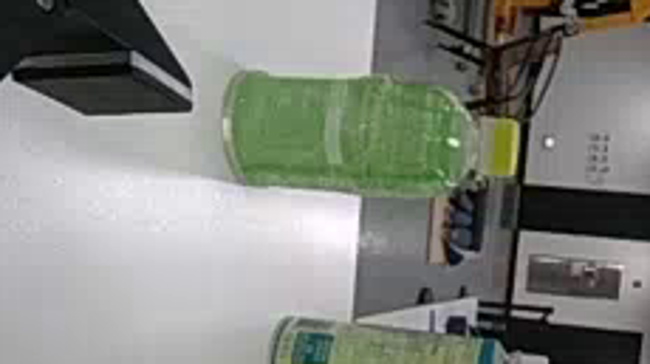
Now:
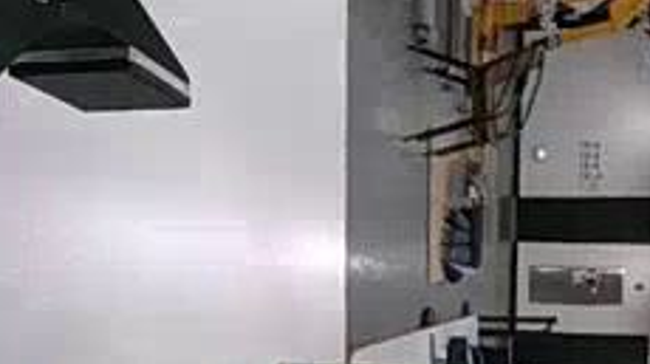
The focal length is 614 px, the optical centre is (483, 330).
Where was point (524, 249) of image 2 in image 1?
[524, 238]
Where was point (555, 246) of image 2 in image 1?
[556, 237]
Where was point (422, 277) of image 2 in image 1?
[422, 257]
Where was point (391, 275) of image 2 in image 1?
[390, 252]
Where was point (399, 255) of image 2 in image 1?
[401, 233]
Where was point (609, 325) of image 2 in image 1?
[604, 320]
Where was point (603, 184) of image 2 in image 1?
[608, 178]
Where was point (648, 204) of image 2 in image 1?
out of view
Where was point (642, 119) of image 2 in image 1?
out of view
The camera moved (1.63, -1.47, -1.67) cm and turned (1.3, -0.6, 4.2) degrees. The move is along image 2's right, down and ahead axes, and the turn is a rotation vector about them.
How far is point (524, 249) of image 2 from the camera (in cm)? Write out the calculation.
In image 1: (524, 238)
Lens distortion: small
Corrected for the turn = (524, 238) rotated by (-1.3, 0.6, -4.2) degrees = (524, 249)
Parallax in x = 524 - 524 = 0 px, too small to triangulate
Depth ≈ 1068.1 cm
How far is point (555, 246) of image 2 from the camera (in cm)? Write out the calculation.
In image 1: (556, 237)
Lens distortion: small
Corrected for the turn = (556, 237) rotated by (-1.3, 0.6, -4.2) degrees = (556, 246)
Parallax in x = 556 - 555 = 1 px, too small to triangulate
Depth ≈ 1057.6 cm
